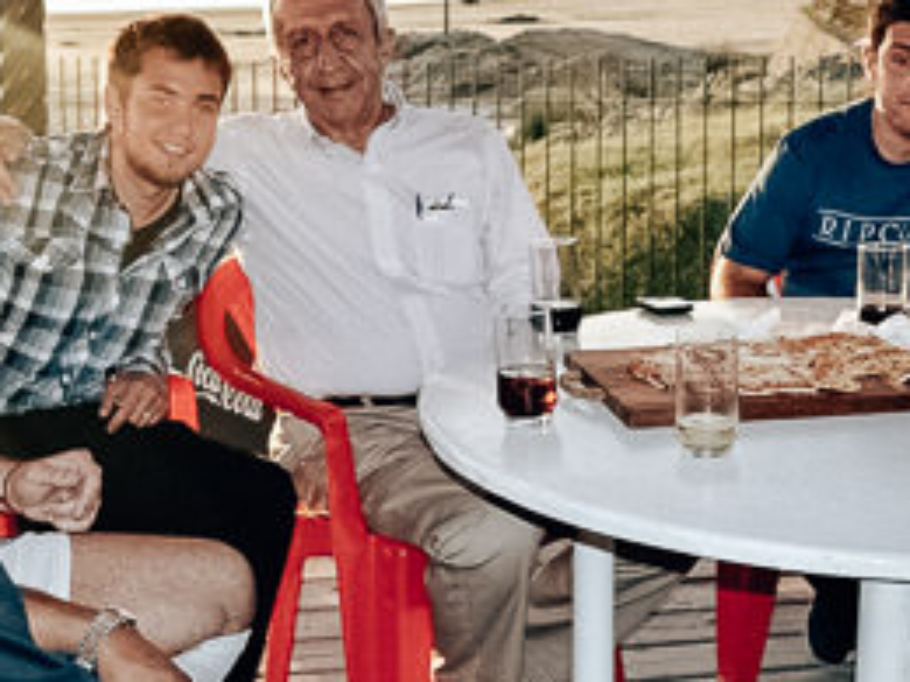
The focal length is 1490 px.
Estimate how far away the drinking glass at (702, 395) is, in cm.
199.5
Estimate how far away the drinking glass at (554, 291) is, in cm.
237.1
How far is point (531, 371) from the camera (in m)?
2.182
